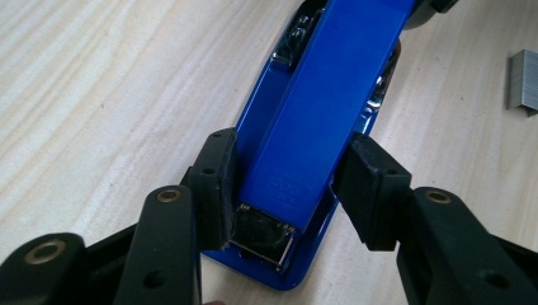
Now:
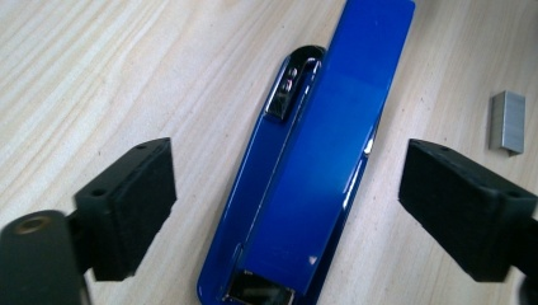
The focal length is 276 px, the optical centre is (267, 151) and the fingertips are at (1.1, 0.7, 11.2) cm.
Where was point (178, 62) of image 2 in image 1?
[184, 16]
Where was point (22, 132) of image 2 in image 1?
[20, 83]
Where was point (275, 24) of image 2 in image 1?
out of view
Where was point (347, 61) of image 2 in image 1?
out of view
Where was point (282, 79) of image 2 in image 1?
[291, 27]
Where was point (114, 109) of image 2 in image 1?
[118, 62]
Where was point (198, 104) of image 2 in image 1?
[206, 59]
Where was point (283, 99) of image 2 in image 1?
[292, 45]
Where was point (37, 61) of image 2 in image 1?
[35, 11]
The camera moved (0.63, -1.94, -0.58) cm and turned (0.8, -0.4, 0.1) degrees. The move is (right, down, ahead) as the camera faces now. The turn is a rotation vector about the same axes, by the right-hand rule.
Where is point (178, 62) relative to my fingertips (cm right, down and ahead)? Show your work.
In image 1: (184, 16)
Lens distortion: small
Without the rotation = (184, 16) rotated by (-0.8, 0.4, -0.1) degrees = (186, 21)
Parallax in y = 21 - 62 = -41 px
Pixels from centre = 21 - 151 = -130 px
Depth = (focal length · move down - pixels from centre · move ahead) / parallax = (276 · (-1.94) - (-130) · (-0.58)) / (-41) = (-535.44 - 75.4) / (-41) = -610.84 / (-41) = 14.9 cm
Right of the camera = (x - centre x) · depth / focal length = (178 - 267) · 14.9 / 276 = -4.8 cm
Down from the camera = (y - centre y) · depth / focal length = (62 - 151) · 14.9 / 276 = -4.8 cm
From the fingertips = (right, down, depth) - fingertips = (-4.8, -4.8, 14.9) - (1.1, 0.7, 11.2) = (-5.9, -5.5, 3.7) cm
Between the fingers? no
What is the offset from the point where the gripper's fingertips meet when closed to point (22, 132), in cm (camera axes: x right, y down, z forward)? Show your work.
In image 1: (20, 83)
Lens distortion: small
Without the rotation = (20, 83) rotated by (-0.8, 0.4, -0.1) degrees = (24, 88)
Parallax in y = 88 - 132 = -44 px
Pixels from centre = 88 - 151 = -63 px
Depth = (focal length · move down - pixels from centre · move ahead) / parallax = (276 · (-1.94) - (-63) · (-0.58)) / (-44) = (-535.44 - 36.54) / (-44) = -571.98 / (-44) = 13.0 cm
Right of the camera ≈ -11.7 cm
Down from the camera ≈ -0.9 cm
From the fingertips = (right, down, depth) - fingertips = (-11.7, -0.9, 13.0) - (1.1, 0.7, 11.2) = (-12.8, -1.6, 1.8) cm
Between the fingers? no
